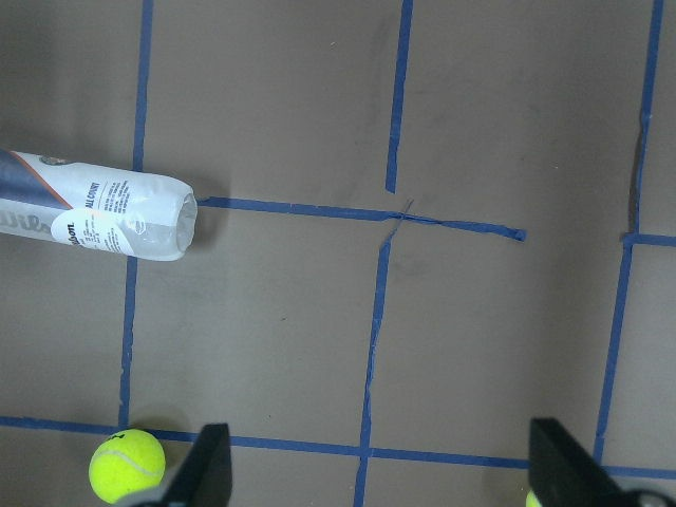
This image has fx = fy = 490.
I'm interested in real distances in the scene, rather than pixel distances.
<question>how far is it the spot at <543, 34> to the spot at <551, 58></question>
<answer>approximately 2.4 centimetres</answer>
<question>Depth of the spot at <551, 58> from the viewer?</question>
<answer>approximately 46.3 centimetres</answer>
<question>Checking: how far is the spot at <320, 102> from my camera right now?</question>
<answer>approximately 46.5 centimetres</answer>
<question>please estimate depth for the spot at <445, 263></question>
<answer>approximately 47.7 centimetres</answer>
